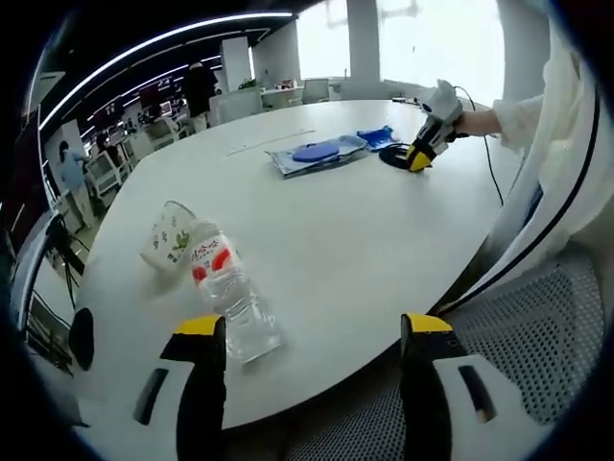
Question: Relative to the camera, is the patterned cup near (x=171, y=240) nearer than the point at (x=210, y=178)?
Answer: yes

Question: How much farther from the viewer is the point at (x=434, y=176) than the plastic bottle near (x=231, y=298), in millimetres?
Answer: The point at (x=434, y=176) is more remote from the camera than the plastic bottle near (x=231, y=298) by 217 mm.

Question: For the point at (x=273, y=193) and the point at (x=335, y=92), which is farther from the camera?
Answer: Out of the point at (x=273, y=193) and the point at (x=335, y=92), the one further from the camera is the point at (x=335, y=92).

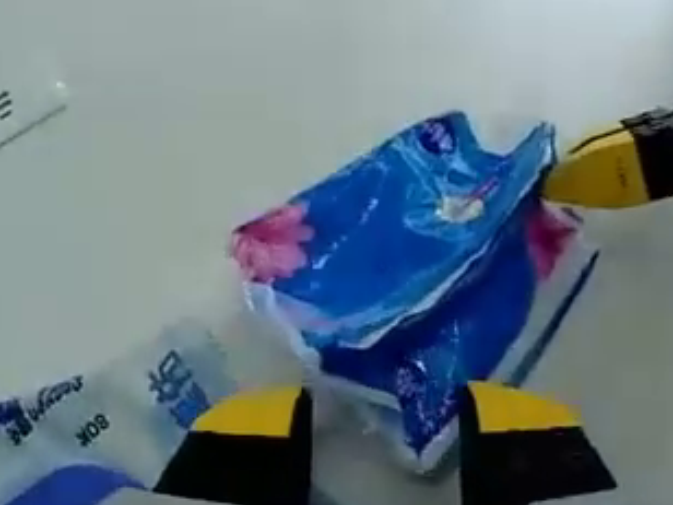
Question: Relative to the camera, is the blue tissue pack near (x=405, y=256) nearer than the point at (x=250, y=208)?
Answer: yes

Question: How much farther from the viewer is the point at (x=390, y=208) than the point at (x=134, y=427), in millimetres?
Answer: The point at (x=390, y=208) is more remote from the camera than the point at (x=134, y=427) by 43 mm.

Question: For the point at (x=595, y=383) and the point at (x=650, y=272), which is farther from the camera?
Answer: Out of the point at (x=595, y=383) and the point at (x=650, y=272), the one further from the camera is the point at (x=650, y=272).

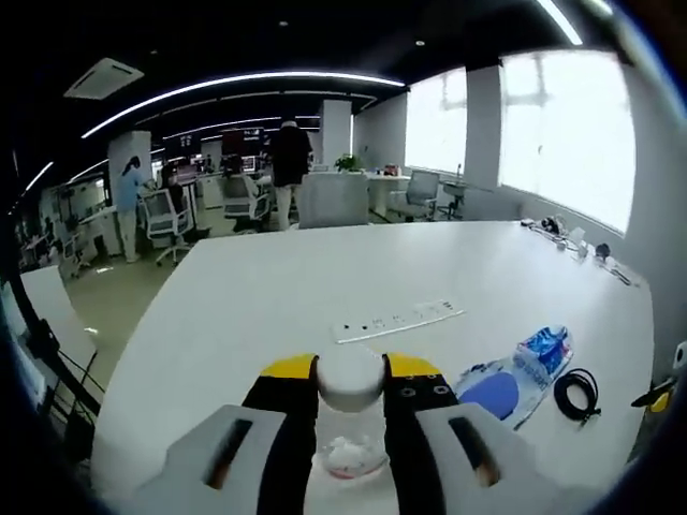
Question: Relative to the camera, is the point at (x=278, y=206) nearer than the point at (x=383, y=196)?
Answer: yes

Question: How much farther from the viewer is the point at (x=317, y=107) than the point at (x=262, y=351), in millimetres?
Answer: The point at (x=317, y=107) is more remote from the camera than the point at (x=262, y=351) by 4921 mm.

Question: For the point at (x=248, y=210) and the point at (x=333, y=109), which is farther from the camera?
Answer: Out of the point at (x=248, y=210) and the point at (x=333, y=109), the one further from the camera is the point at (x=333, y=109).

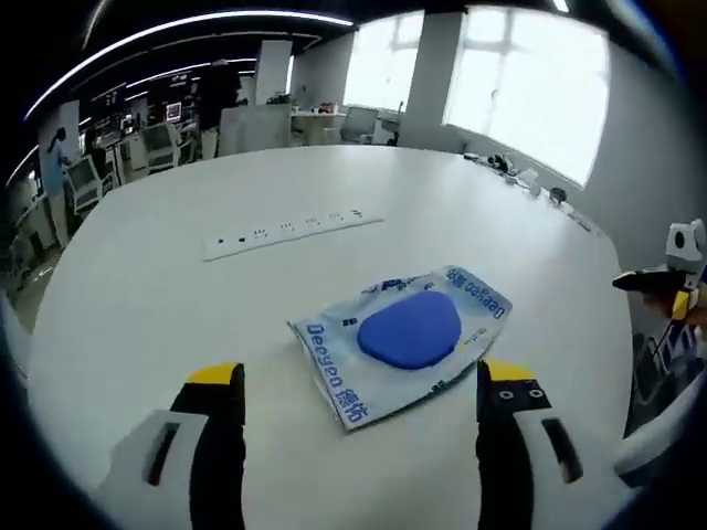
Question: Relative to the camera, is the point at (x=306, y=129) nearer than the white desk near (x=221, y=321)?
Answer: no

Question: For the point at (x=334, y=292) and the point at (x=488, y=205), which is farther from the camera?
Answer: Out of the point at (x=334, y=292) and the point at (x=488, y=205), the one further from the camera is the point at (x=488, y=205).

